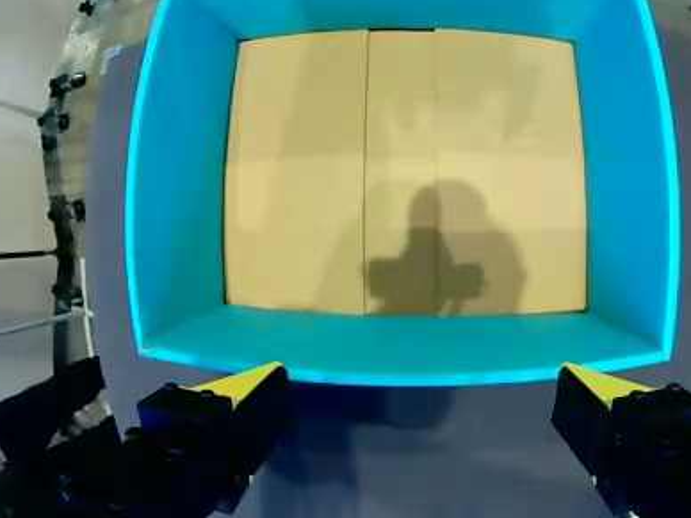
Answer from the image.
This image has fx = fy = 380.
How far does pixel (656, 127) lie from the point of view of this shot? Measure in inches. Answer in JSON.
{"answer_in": 6.8}
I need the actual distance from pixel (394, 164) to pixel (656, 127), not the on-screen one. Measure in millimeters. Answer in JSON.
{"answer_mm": 224}
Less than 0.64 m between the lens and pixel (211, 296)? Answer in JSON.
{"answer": true}
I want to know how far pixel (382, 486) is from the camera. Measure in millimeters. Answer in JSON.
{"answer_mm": 368}
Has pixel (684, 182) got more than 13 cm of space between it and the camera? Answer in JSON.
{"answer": true}
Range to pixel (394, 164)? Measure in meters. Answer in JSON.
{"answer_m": 0.334}
